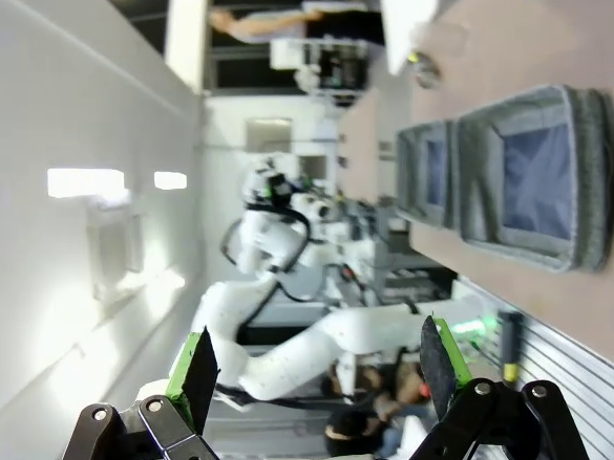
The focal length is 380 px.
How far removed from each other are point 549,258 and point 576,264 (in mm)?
50

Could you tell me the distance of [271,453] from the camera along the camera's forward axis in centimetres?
351.9

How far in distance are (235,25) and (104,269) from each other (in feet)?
7.664

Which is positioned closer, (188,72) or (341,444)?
(341,444)

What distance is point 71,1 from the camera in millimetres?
2037

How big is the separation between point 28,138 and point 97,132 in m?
0.919

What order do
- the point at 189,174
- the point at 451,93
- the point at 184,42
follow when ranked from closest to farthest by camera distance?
the point at 451,93 → the point at 184,42 → the point at 189,174

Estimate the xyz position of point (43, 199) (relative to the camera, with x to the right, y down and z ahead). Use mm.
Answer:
(-1603, -192, 1956)

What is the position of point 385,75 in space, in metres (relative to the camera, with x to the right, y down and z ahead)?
(0.922, -1.792, 4.174)

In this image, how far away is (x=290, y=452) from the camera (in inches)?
139.90

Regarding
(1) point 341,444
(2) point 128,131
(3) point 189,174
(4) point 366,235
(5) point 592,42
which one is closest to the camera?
(5) point 592,42

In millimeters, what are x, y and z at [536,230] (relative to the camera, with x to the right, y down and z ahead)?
(349, -1, 512)

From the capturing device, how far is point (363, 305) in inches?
85.95

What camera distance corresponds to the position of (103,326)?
2.605 m

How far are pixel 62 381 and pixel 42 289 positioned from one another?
0.594 m

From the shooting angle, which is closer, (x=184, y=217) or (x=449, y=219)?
(x=449, y=219)

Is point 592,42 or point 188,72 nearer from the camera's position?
point 592,42

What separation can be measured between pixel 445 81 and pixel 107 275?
9.424ft

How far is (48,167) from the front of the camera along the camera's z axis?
2.009m

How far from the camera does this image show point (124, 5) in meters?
4.258

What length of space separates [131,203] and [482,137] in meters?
3.344

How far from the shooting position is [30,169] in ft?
5.954

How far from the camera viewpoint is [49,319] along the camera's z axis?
1925mm
